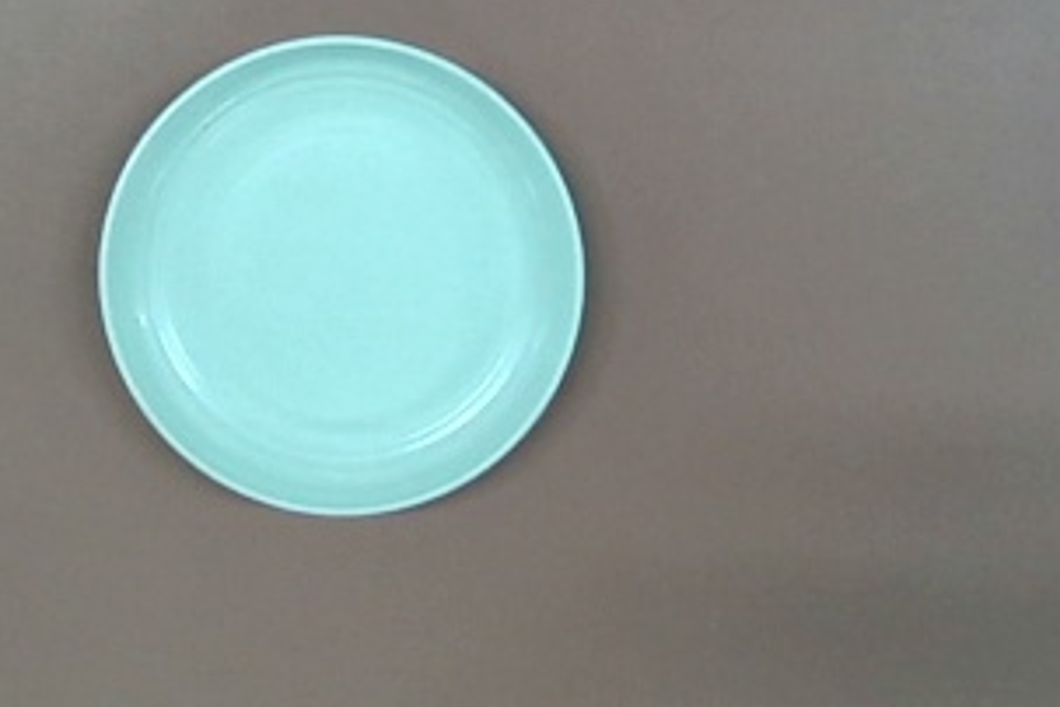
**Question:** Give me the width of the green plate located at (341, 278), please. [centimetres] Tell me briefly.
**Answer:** For the green plate located at (341, 278), the width is 20.0 centimetres.

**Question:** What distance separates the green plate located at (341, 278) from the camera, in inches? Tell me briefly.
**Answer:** In this image, the depth of the green plate located at (341, 278) is roughly 22.7 inches.

